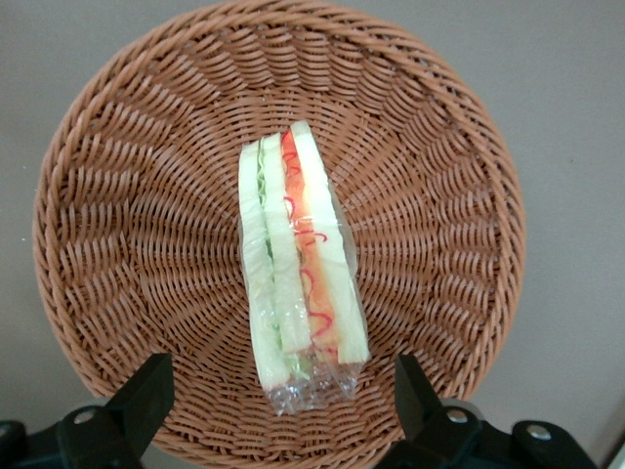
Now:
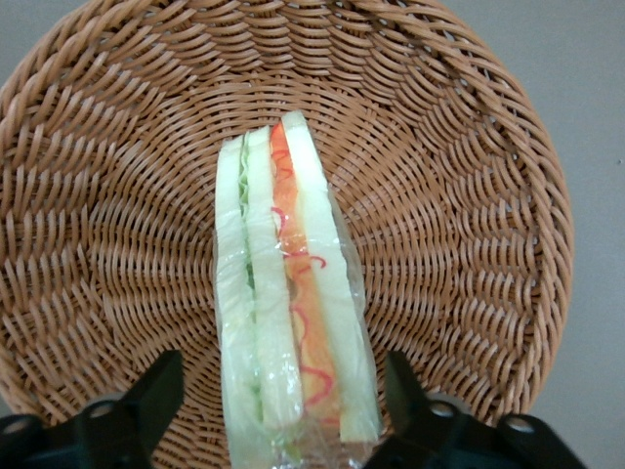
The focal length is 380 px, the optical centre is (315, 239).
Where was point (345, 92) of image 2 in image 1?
[342, 104]
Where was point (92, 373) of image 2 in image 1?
[132, 339]
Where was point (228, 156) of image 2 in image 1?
[247, 157]
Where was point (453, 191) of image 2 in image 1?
[432, 185]
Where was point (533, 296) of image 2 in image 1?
[495, 269]
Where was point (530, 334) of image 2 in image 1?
[493, 300]
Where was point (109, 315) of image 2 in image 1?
[145, 291]
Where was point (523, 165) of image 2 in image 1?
[484, 163]
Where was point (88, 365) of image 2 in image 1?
[129, 332]
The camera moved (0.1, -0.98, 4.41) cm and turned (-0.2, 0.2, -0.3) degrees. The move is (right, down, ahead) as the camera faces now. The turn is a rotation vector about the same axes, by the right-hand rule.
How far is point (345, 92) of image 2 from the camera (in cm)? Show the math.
Same point in image 1: (342, 104)
Lens distortion: small
Corrected for the turn = (342, 104) rotated by (0.2, -0.2, 0.3) degrees = (341, 103)
Parallax in y = 103 - 92 = 11 px
Pixels from centre = 103 - 239 = -136 px
Depth = (focal length * move down - pixels from centre * move ahead) / parallax = (380 * (-0.98) - (-136) * 4.41) / 11 = (-372.4 - (-599.76)) / 11 = 227.36 / 11 = 20.7 cm
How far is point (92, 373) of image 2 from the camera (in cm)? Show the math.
Same point in image 1: (132, 339)
Lens distortion: small
Corrected for the turn = (132, 339) rotated by (0.2, -0.2, 0.3) degrees = (130, 337)
Parallax in x = 130 - 92 = 38 px
Pixels from centre = 130 - 315 = -185 px
Depth = (focal length * move right - pixels from centre * move ahead) / parallax = (380 * 0.1 - (-185) * 4.41) / 38 = (38 - (-815.85)) / 38 = 853.85 / 38 = 22.5 cm
